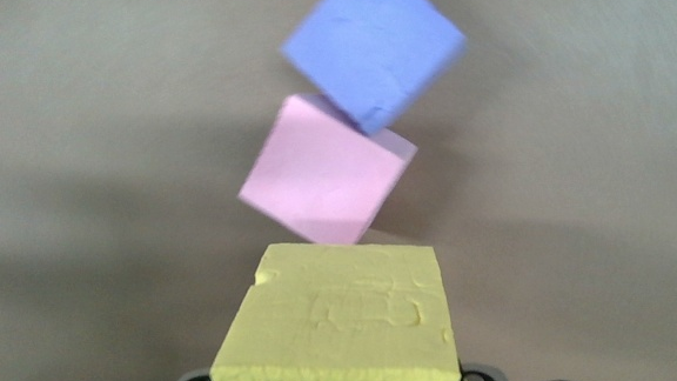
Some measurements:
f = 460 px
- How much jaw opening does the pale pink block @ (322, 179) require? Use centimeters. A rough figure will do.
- 6 cm
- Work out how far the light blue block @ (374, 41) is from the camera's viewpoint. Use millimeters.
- 206 mm
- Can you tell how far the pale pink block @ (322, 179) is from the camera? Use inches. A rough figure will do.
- 9 in
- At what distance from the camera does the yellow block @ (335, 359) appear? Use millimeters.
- 107 mm
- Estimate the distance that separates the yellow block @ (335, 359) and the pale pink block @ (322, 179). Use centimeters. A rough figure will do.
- 12 cm
